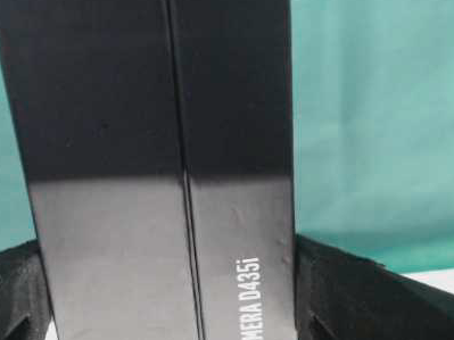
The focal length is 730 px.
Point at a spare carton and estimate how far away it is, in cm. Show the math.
Pixel: (116, 183)
Edges: (34, 218), (293, 209)
Size in pixels = sqrt((293 - 34)**2 + (218 - 209)**2) = 259 px
True size ~ 5.3 cm
Depth = focal length * true size / size in pixels = 730 * 5.3 / 259 = 14.9 cm
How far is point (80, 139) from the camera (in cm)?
14.1
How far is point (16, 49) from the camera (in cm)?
13.3
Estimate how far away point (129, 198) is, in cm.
14.7
